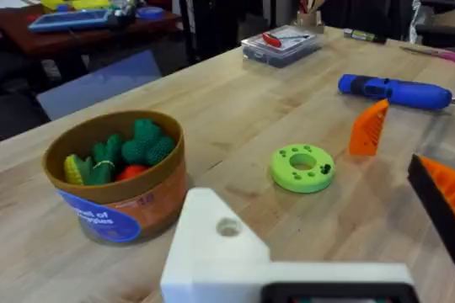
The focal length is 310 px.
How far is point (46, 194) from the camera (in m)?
0.405
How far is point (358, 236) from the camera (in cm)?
35.5
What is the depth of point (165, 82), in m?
0.680
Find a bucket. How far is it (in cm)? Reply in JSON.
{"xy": [128, 209], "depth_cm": 30.3}
